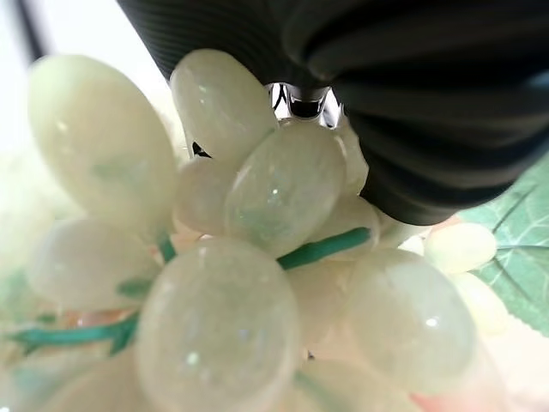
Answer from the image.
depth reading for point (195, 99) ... 7.7 centimetres
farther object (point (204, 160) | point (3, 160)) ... point (3, 160)
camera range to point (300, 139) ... 8.0 centimetres
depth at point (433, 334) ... 9.2 centimetres
